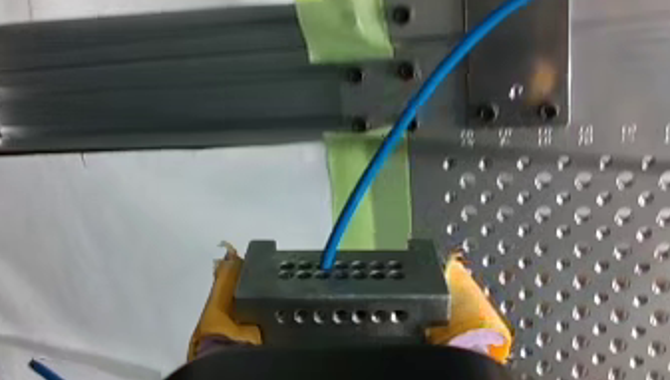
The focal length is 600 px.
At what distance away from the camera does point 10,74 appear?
17.00 inches

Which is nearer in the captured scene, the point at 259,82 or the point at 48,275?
the point at 259,82

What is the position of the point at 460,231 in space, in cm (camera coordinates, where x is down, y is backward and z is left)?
(2.5, -35.1, -7.4)

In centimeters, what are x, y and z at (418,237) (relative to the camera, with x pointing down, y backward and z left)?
(2.9, -36.1, -5.0)

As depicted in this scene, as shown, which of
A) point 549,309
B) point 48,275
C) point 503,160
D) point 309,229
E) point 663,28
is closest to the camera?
point 663,28

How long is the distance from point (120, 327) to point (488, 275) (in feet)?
0.979

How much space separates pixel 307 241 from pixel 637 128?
7.90 inches

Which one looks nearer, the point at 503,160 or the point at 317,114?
the point at 503,160

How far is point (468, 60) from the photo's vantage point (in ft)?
1.040

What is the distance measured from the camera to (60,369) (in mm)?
520

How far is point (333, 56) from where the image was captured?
34.4 centimetres

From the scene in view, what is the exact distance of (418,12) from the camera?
0.320 metres

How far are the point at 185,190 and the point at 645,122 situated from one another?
0.919 ft

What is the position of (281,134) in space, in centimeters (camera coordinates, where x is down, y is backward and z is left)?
(-3.5, -37.4, 3.4)

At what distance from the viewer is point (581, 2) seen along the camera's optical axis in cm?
29.4

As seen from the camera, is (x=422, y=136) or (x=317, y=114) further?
(x=317, y=114)

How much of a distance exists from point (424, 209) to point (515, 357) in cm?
10.7

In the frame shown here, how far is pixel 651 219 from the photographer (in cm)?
31.4

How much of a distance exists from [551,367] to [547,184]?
0.382 ft

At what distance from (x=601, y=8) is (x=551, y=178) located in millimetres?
88

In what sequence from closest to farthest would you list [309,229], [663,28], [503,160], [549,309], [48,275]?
[663,28]
[503,160]
[549,309]
[309,229]
[48,275]

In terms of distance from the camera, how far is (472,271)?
357 millimetres

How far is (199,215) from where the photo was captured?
1.350 ft
